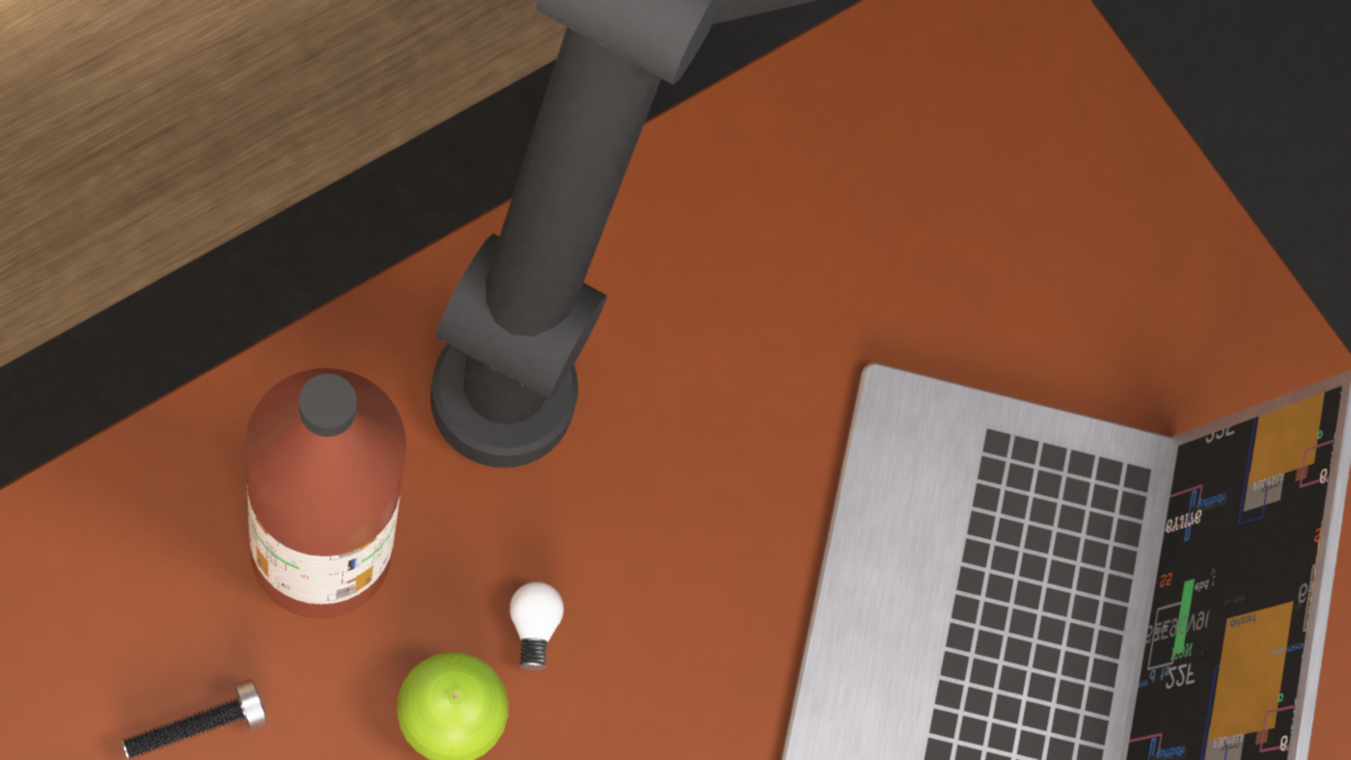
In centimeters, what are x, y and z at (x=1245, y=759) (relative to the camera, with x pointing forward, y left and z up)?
(168.8, -33.3, -22.2)

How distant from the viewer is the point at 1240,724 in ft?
5.593

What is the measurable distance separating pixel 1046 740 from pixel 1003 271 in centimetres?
31.9

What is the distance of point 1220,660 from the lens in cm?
174.9

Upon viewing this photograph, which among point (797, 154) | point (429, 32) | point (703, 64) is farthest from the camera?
point (703, 64)

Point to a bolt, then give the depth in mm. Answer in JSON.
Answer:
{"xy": [203, 721], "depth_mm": 1744}

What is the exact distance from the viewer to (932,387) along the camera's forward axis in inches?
74.06

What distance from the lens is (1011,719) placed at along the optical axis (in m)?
1.818

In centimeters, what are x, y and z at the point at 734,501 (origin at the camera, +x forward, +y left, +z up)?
(185.2, -3.8, -7.8)

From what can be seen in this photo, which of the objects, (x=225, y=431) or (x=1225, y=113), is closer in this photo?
(x=225, y=431)

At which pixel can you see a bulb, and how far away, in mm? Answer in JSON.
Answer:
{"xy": [536, 621], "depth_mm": 1781}

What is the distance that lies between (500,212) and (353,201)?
0.901 metres

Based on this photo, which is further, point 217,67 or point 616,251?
point 217,67

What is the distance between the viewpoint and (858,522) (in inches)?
72.68

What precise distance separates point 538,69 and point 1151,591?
1.167 meters

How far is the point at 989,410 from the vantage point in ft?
6.172

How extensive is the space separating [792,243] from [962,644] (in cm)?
29.1

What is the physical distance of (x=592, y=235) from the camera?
1578 mm

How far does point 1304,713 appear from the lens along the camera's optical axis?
5.415ft
